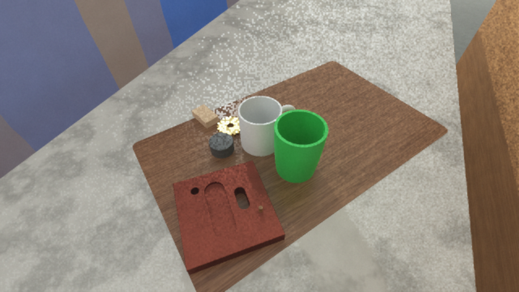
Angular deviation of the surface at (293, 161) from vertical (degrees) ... 3
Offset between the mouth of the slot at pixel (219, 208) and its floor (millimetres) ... 5
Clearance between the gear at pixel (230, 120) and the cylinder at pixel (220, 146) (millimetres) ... 9
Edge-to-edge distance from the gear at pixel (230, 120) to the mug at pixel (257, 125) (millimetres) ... 6
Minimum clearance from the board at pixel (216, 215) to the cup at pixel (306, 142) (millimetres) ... 35
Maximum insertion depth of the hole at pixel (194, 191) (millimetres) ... 15
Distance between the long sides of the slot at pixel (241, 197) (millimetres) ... 18
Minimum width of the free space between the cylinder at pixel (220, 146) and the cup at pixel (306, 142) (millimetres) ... 83
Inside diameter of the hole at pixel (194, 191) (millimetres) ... 14
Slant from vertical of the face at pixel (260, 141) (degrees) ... 0
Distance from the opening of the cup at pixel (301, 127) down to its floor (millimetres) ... 93
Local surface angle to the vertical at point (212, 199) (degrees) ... 89
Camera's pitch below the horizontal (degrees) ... 49
